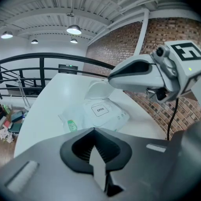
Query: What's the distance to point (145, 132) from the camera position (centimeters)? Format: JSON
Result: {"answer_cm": 21.2}
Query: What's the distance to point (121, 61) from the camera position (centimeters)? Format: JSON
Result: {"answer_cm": 129.2}
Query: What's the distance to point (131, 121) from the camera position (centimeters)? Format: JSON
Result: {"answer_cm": 25.0}
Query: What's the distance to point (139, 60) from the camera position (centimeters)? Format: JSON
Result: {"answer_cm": 11.1}
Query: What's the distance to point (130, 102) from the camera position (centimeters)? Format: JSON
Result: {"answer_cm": 40.4}
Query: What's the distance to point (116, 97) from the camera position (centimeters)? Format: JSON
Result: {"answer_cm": 40.3}
